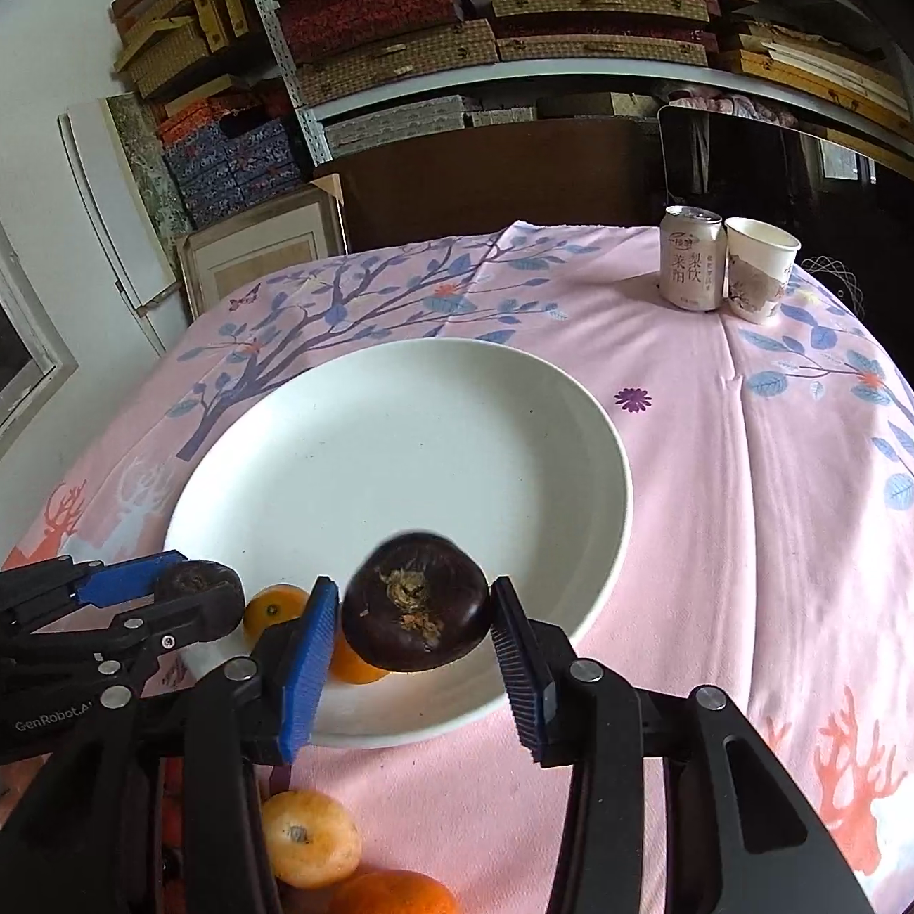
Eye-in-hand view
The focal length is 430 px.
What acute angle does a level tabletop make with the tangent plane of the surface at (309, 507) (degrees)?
1

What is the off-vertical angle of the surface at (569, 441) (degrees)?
51

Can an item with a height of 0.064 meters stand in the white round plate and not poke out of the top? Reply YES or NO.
NO

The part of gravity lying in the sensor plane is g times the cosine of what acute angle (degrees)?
45

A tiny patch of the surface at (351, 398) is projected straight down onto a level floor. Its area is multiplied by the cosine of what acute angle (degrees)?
33

